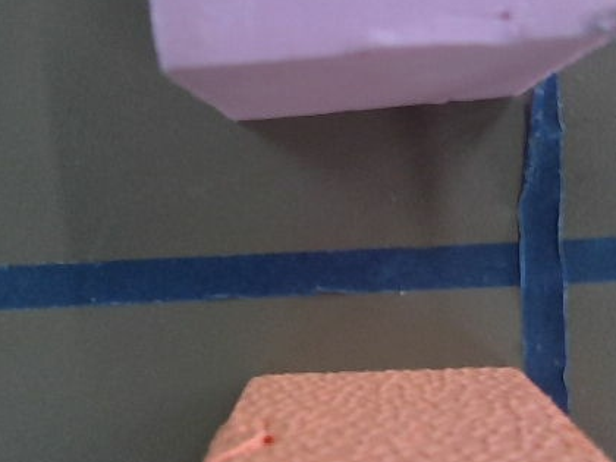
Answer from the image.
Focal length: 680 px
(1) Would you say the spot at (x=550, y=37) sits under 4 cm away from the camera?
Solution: nope
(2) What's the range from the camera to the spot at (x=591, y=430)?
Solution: 15.0 cm
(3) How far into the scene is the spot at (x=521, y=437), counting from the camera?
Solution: 10.8 cm
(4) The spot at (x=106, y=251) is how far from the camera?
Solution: 15.4 cm
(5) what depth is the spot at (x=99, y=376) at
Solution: 15.5 cm
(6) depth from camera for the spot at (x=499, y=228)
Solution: 14.8 cm
